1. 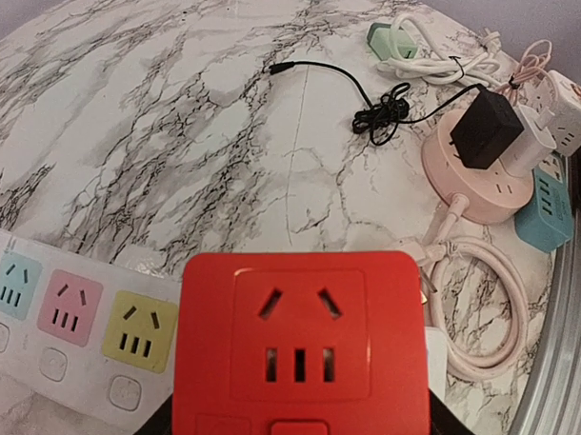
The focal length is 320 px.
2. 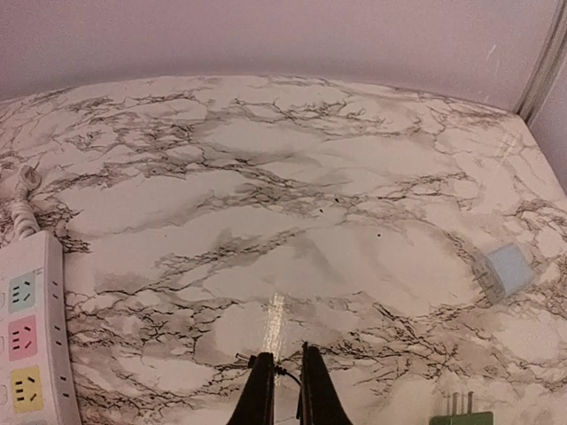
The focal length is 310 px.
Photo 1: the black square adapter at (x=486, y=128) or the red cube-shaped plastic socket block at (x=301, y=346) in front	the red cube-shaped plastic socket block
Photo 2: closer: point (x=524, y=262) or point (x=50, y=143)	point (x=524, y=262)
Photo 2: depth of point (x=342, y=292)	23cm
